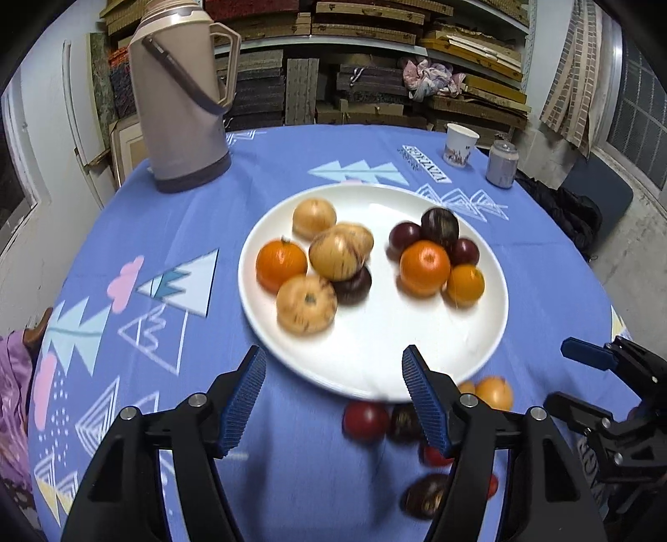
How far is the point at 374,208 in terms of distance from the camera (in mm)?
309

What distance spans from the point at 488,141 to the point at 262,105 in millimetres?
1331

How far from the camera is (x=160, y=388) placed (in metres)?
0.169

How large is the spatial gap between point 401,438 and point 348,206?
0.257 m

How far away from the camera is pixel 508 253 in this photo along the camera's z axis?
11.56 inches

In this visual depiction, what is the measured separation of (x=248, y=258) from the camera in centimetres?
22.0

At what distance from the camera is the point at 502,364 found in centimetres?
19.5

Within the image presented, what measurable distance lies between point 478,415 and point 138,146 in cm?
159.9

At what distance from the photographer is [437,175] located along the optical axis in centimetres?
42.3

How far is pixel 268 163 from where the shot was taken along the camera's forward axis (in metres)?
0.417

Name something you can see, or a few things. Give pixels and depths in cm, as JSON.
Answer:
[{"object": "white plate", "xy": [375, 355], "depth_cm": 19.7}, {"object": "tall beige thermos jug", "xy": [179, 100], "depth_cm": 25.4}, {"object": "small grey can", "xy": [502, 163], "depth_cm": 38.2}, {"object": "paper cup", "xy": [459, 144], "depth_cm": 42.1}]

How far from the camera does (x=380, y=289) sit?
0.780 ft

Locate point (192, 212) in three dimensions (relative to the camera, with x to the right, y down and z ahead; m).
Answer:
(-0.208, -0.104, 0.324)

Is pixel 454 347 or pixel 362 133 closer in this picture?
pixel 454 347

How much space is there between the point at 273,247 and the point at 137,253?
8.73 inches

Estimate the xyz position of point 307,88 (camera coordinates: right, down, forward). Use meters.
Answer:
(-0.142, -1.010, 1.040)

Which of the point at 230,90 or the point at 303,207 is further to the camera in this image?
the point at 230,90

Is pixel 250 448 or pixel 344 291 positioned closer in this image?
pixel 250 448
